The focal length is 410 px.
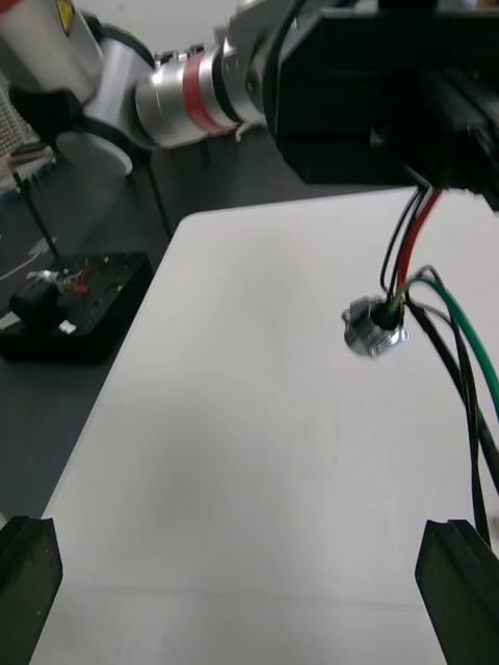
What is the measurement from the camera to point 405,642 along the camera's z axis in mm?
330

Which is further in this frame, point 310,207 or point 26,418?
point 26,418

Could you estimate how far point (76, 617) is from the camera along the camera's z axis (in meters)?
0.39

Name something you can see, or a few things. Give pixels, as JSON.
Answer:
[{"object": "wires", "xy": [414, 237]}, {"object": "socket", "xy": [375, 326]}]

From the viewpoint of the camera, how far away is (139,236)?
9.362 feet

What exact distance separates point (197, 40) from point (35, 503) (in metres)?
4.62

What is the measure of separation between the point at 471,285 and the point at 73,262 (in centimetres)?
215.3

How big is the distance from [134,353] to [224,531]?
1.154 feet

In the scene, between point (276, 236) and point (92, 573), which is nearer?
point (92, 573)

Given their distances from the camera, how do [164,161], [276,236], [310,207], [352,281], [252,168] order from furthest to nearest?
[164,161] > [252,168] > [310,207] > [276,236] > [352,281]

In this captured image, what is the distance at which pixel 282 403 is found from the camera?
21.61 inches

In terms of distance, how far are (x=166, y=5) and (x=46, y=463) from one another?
179.41 inches

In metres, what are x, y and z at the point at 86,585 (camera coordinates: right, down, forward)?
(-0.158, 0.254, 0.407)

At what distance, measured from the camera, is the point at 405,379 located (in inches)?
21.48

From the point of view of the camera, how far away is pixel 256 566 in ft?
1.30

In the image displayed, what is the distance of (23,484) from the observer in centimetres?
148.7

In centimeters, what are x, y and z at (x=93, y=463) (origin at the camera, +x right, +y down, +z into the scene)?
(-19.5, 16.9, 52.6)

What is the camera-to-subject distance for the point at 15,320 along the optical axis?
2011mm
